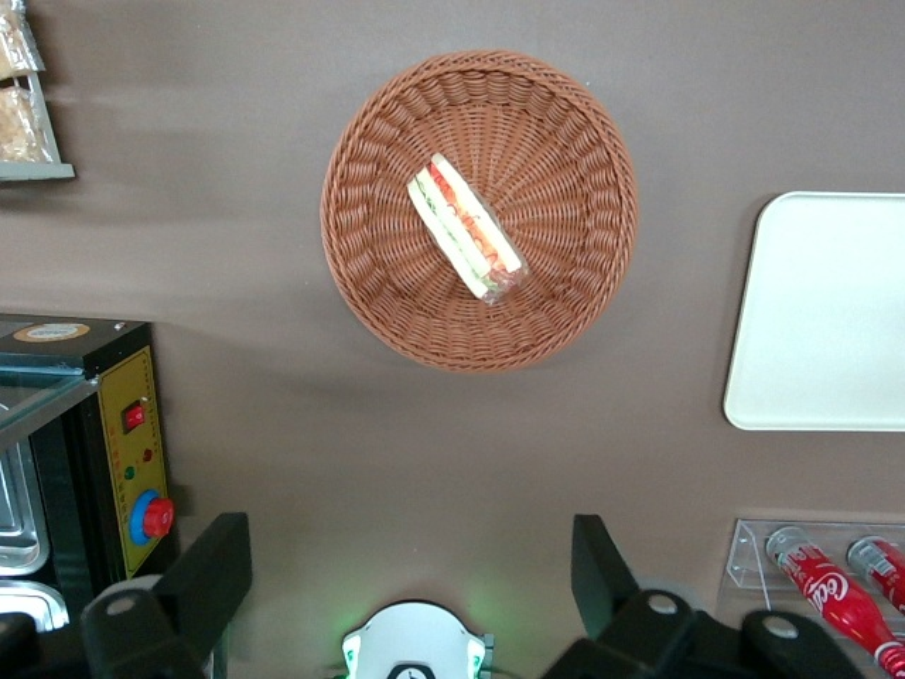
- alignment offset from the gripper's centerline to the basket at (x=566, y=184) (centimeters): 12.2 right and 14.7 up
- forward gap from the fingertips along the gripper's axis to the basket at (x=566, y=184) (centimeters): 40.0
